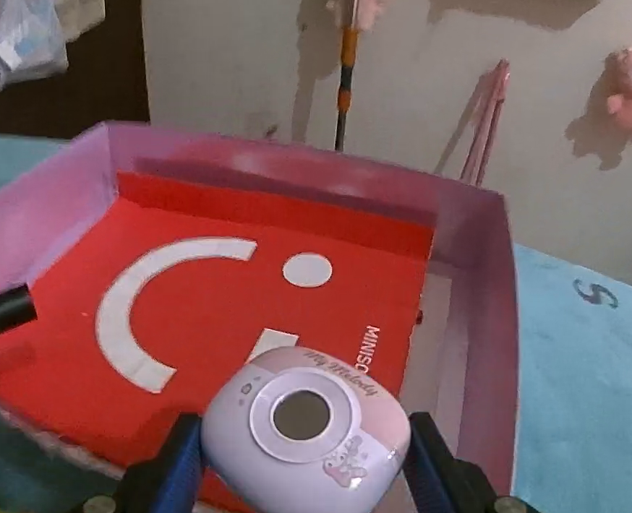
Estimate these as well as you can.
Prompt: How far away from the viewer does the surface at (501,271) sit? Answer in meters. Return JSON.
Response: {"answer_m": 0.229}

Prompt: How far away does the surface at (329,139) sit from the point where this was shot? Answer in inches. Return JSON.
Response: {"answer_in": 50.2}

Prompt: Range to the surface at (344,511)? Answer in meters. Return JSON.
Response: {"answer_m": 0.090}

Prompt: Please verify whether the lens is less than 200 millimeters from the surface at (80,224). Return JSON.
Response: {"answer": false}

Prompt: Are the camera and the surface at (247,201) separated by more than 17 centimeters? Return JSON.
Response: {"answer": true}

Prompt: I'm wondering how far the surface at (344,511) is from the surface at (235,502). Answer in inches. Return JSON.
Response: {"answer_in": 4.0}

